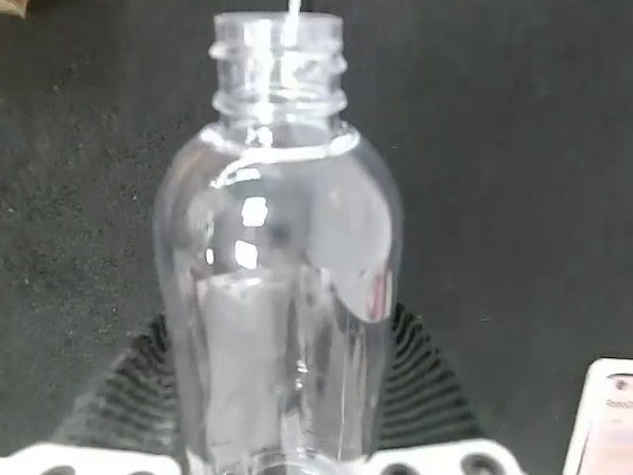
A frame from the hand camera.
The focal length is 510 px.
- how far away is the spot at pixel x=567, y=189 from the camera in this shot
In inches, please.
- 8.7 inches
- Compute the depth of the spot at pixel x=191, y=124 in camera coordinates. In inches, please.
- 7.6 inches
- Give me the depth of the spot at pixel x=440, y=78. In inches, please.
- 8.1 inches
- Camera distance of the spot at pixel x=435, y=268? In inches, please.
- 8.6 inches
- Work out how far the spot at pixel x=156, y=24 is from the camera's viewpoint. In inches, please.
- 7.3 inches
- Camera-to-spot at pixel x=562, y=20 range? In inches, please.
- 8.3 inches
